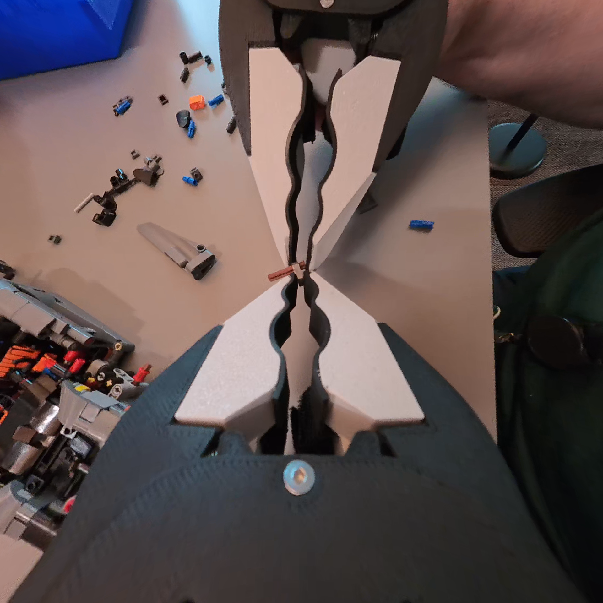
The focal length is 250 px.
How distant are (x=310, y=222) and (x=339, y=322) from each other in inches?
5.13

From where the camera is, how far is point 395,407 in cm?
6.6

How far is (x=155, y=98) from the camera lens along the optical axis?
0.894ft

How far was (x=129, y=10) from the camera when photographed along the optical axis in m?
0.312

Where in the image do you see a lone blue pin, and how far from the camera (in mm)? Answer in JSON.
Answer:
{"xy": [421, 224], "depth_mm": 184}

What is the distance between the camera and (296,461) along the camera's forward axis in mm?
52

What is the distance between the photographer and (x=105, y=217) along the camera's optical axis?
23.0cm

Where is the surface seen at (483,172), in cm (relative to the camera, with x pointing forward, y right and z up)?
(19.2, 13.8, 9.8)

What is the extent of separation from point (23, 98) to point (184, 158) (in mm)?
264

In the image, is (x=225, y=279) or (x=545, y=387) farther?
(x=225, y=279)

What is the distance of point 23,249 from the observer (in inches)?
9.63

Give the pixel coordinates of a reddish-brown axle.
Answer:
(281, 273)

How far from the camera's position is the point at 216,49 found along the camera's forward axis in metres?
0.278

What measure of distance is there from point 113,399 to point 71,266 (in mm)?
150

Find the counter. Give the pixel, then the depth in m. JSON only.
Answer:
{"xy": [401, 293], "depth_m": 0.178}

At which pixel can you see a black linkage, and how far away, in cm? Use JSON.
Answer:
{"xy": [111, 199], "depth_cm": 23.8}

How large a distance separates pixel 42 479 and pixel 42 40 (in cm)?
44.1

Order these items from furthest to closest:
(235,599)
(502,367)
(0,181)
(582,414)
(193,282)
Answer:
(0,181), (193,282), (502,367), (582,414), (235,599)

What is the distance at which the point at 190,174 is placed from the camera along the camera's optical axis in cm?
22.8

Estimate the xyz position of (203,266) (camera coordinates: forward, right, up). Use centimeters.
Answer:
(19.9, -7.7, 2.8)

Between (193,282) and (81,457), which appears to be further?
(193,282)
